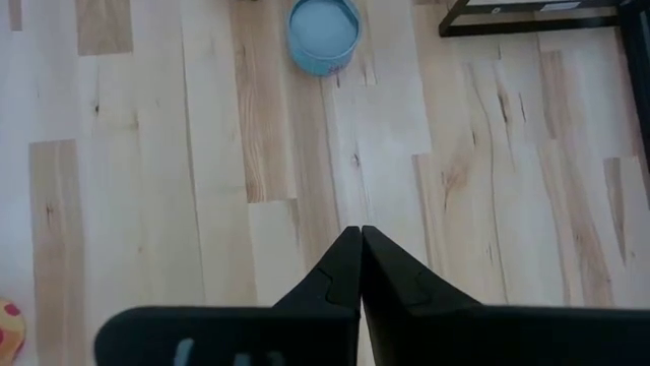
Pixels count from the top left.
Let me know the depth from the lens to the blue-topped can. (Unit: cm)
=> 28.8 cm
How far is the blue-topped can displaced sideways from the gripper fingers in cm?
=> 1.6 cm left
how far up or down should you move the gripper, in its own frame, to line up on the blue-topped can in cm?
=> 9.0 cm up
